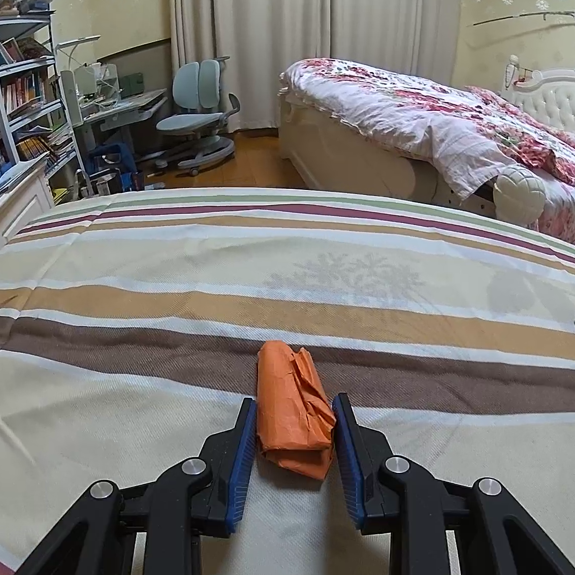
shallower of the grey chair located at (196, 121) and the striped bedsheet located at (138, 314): the striped bedsheet
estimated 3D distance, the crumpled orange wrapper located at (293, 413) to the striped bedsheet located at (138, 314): 0.108 meters
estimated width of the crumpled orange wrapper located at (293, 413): 0.027 meters
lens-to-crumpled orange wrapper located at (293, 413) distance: 0.107 meters
